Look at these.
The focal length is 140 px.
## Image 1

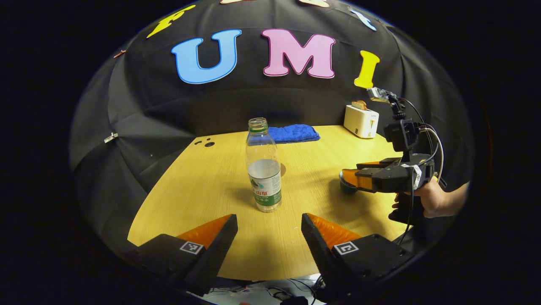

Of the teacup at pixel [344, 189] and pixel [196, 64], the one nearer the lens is the teacup at pixel [344, 189].
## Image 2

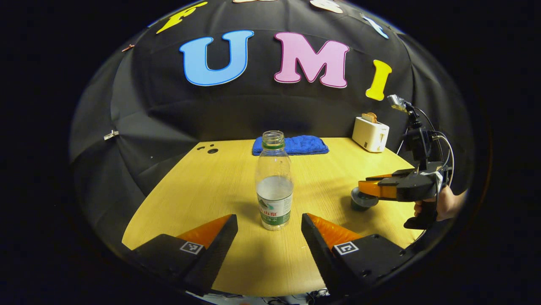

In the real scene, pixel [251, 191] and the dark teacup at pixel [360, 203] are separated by 293 millimeters, point to point.
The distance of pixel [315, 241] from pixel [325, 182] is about 331 millimeters.
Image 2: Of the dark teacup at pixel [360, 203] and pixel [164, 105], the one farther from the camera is pixel [164, 105].
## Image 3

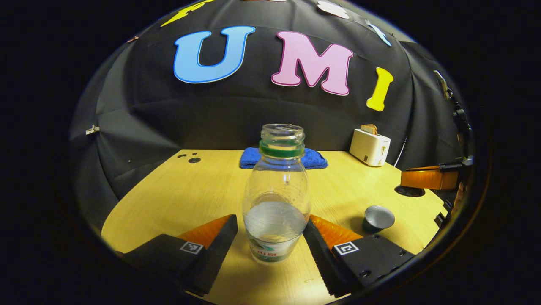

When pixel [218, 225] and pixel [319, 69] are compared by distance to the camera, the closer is pixel [218, 225].
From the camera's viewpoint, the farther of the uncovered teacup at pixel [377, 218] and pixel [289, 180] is the uncovered teacup at pixel [377, 218].
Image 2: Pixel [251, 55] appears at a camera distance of 411 millimeters.
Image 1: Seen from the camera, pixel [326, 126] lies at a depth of 775 millimeters.
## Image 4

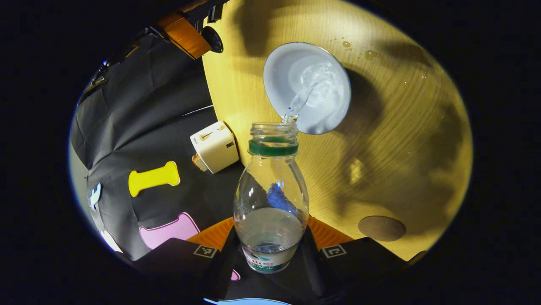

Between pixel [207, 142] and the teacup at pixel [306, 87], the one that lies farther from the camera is pixel [207, 142].
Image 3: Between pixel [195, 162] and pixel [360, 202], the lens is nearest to pixel [360, 202].
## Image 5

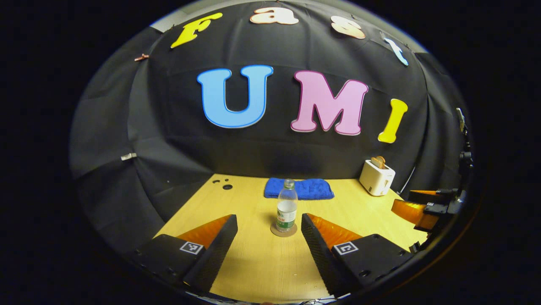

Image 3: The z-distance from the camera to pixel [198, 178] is 368 millimeters.
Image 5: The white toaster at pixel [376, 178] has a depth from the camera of 549 millimeters.
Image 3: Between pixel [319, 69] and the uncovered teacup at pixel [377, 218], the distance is 601 millimeters.
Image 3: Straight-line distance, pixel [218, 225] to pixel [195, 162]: 432 millimeters.
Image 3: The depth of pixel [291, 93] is 487 millimeters.
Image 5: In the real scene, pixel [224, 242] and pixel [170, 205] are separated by 752 millimeters, point to point.
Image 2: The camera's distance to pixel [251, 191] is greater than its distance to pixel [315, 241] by 274 millimeters.
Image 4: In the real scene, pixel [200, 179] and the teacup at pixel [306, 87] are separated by 593 millimeters, point to point.
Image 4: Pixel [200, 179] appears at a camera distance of 538 millimeters.
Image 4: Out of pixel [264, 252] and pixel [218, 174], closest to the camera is pixel [264, 252].
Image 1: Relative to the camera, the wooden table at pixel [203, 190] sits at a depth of 348 millimeters.
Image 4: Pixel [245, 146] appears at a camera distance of 470 millimeters.
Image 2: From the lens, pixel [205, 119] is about 582 millimeters away.
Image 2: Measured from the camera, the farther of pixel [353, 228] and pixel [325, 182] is pixel [325, 182].
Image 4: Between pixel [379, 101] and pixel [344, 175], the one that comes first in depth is pixel [379, 101].
